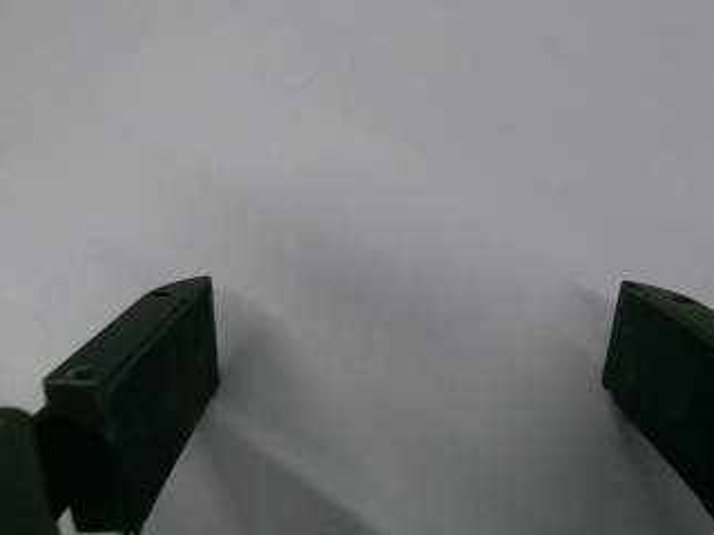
**Question:** Measure the point at (420, 467) to the point at (389, 105), straight line. Give it in m. A rough figure will do.
**Answer:** 0.10

**Question:** I'd like to know how much farther the point at (625, 181) is than the point at (355, 400) from where the camera is. Give it in m. A rough figure will do.
**Answer:** 0.03

**Question:** I want to know how far the point at (420, 467) is from the camera. Give it in m. A rough figure will do.
**Answer:** 0.09

**Question:** What's the 3D distance the point at (462, 163) to the point at (197, 273), in m? A rough figure will do.
**Answer:** 0.07

